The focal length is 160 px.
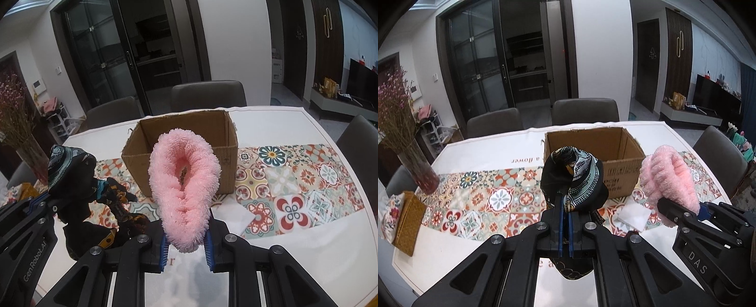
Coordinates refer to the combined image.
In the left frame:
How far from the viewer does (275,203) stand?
1.082ft

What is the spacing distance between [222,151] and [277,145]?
312 mm

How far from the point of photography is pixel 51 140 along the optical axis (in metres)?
1.586

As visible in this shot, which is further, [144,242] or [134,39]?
[134,39]

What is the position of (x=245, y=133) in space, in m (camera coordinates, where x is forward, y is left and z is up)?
(0.549, -0.206, 0.074)

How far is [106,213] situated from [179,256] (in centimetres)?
25.0

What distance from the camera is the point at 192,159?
0.111 m

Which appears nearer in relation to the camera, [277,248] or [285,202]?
[277,248]

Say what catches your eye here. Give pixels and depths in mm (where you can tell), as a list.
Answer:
- patterned runner [311,185]: 337 mm
- box [224,134]

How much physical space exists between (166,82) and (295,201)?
3586mm

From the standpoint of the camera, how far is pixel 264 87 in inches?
53.35

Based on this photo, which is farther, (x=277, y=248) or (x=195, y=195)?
(x=195, y=195)

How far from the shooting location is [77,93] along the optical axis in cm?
150.4

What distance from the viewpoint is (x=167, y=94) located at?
3093 millimetres

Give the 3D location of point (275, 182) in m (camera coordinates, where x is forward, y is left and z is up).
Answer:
(0.375, -0.234, -0.072)

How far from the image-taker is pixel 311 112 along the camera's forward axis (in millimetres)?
1970

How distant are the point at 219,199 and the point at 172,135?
0.296 metres

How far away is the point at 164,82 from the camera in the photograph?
11.000ft
